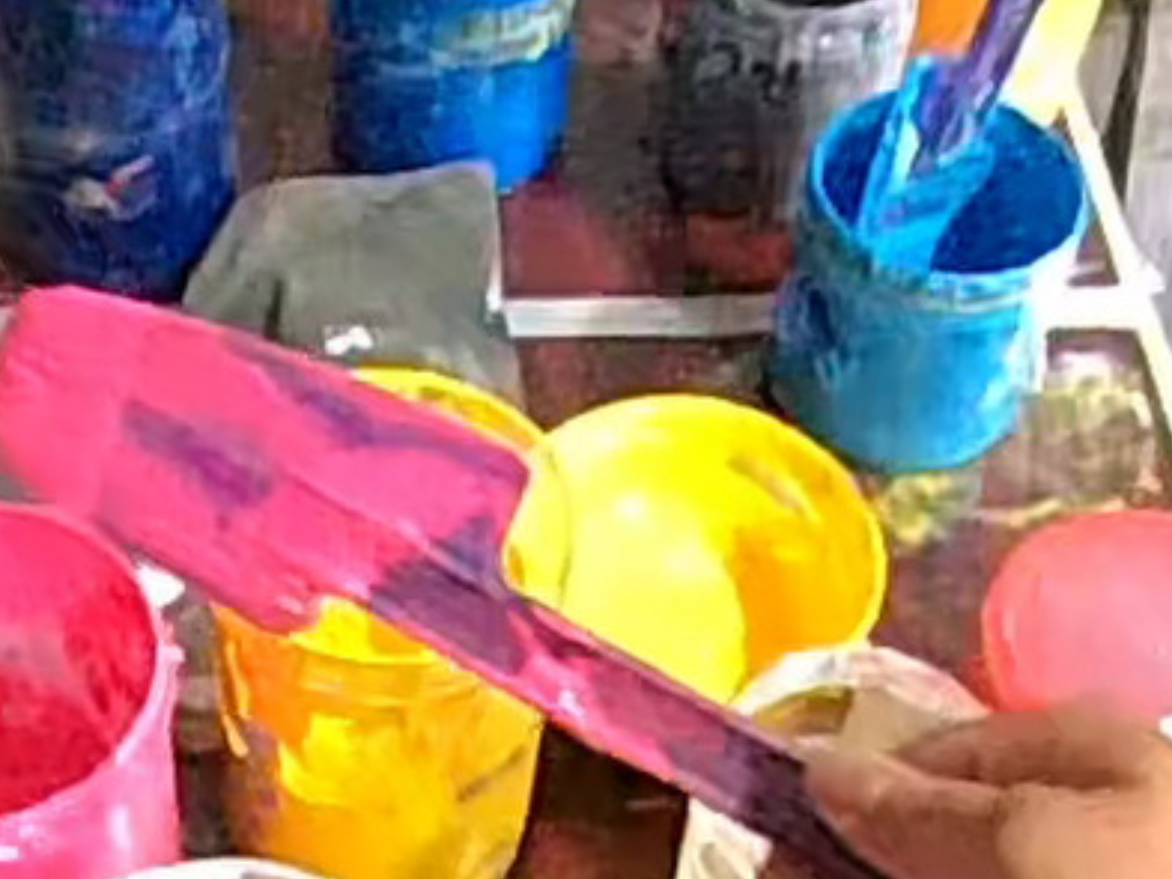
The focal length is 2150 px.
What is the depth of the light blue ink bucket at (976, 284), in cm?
73.9
